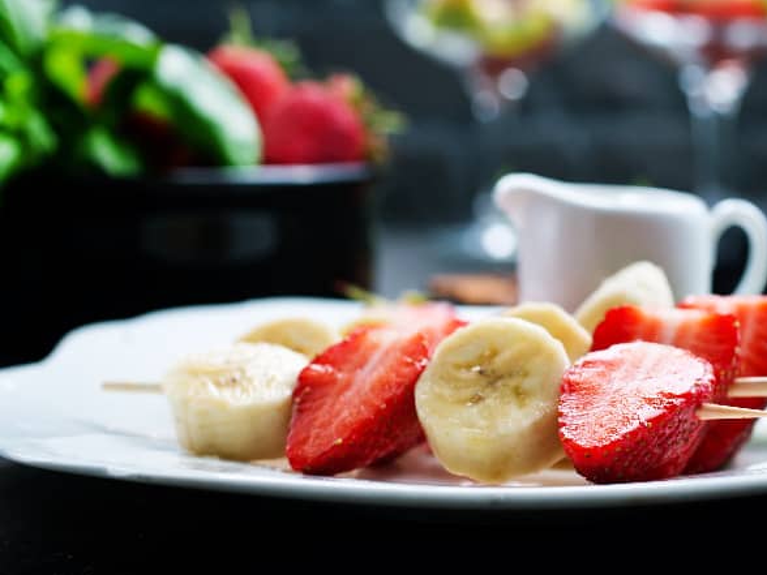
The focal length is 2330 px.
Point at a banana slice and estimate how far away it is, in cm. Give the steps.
Location: (493, 399)
Edge pixels: (476, 480), (511, 318)
Size in pixels = √((511 - 476)² + (480 - 318)²) = 166 px
True size ≈ 3.6 cm
Depth = focal length × true size / size in pixels = 2330 × 3.6 / 166 = 50.5 cm
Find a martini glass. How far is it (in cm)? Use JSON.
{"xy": [491, 39], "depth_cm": 112.5}
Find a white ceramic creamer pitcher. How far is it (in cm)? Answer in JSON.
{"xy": [624, 236], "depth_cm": 62.5}
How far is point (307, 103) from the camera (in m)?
0.790
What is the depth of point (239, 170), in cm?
75.7
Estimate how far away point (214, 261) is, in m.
0.742
